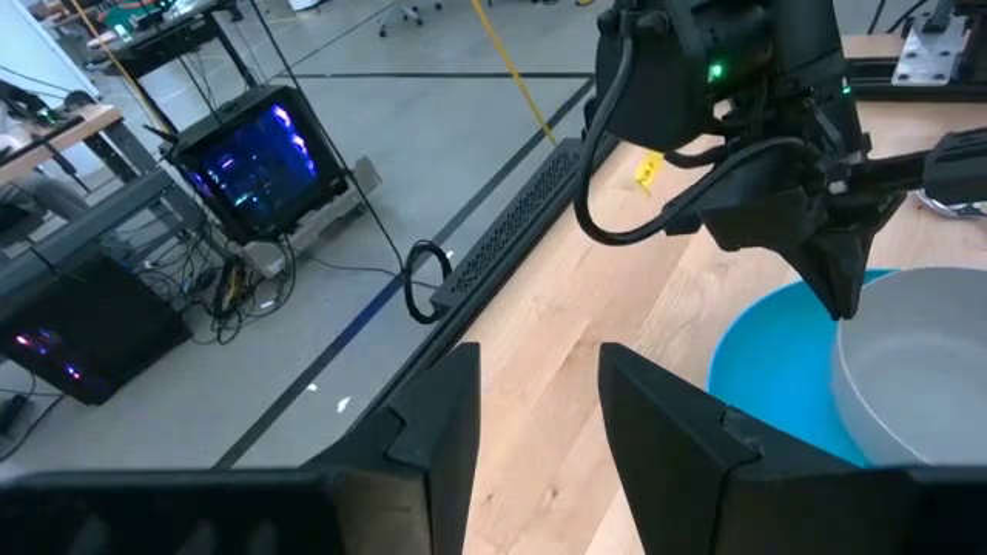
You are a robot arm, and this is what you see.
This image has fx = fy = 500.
What is the depth gap between the gripper fingertips and the small grey bowl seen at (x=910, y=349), along the approach direction only?
=> Roughly 8.5 inches
Lateral offset direction of the small grey bowl relative to the TCP: left or right?
=> Right
